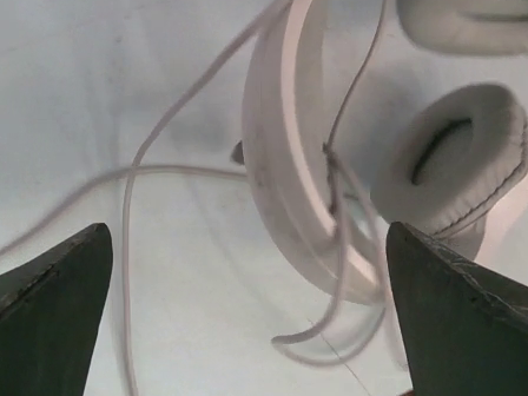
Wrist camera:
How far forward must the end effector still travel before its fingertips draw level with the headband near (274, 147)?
approximately 5.6 cm

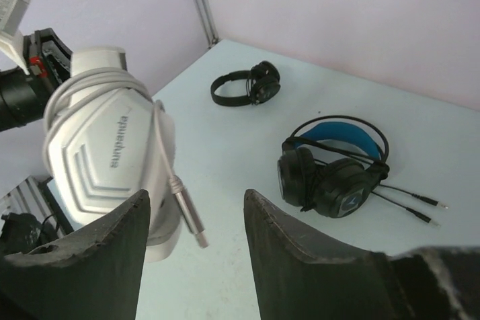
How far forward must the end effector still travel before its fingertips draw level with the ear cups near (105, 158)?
approximately 4.4 cm

